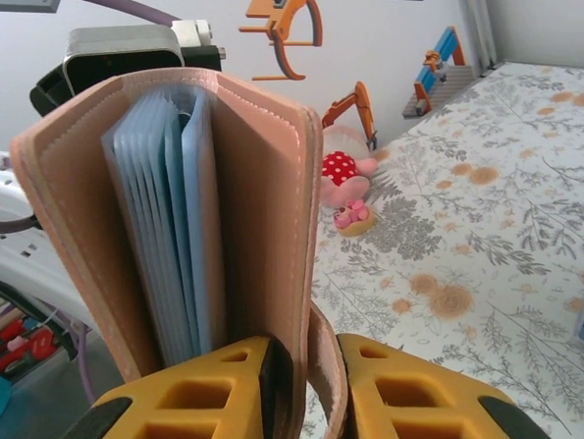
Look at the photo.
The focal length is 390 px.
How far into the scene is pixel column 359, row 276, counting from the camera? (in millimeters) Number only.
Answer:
530
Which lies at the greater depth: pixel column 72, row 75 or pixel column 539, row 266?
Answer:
pixel column 539, row 266
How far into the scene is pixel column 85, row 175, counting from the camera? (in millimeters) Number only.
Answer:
76
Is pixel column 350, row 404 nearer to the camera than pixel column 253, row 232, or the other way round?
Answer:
pixel column 350, row 404
